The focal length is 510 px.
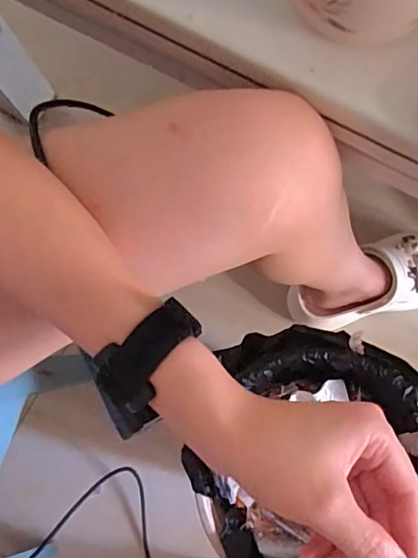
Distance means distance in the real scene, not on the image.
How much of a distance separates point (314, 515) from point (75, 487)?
58.0 cm

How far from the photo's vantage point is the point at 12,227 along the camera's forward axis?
270 millimetres

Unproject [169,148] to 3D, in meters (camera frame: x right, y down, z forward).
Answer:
(-0.019, -0.071, 0.284)

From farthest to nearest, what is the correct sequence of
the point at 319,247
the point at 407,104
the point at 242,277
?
1. the point at 242,277
2. the point at 319,247
3. the point at 407,104

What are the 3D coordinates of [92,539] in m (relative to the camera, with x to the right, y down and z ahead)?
(-0.152, 0.355, 0.710)

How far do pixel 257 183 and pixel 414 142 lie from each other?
0.098 metres

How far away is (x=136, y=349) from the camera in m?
0.255

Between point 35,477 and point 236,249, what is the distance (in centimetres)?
55.9

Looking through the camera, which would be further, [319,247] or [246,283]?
[246,283]

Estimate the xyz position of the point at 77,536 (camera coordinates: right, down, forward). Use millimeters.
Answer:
(-173, 349, 711)

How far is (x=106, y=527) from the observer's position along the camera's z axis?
27.93 inches

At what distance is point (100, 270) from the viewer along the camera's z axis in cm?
26.7

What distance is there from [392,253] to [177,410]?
1.567ft

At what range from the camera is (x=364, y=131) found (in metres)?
0.303

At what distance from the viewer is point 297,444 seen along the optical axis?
226 millimetres

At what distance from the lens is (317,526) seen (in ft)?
0.707

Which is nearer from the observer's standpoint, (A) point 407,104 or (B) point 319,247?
(A) point 407,104

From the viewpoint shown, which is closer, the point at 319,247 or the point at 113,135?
the point at 113,135

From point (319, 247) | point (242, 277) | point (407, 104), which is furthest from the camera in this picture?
point (242, 277)

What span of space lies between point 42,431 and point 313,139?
609 millimetres

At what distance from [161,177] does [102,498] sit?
567 mm

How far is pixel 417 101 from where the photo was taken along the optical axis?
28.3 cm

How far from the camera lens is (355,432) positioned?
0.772 feet
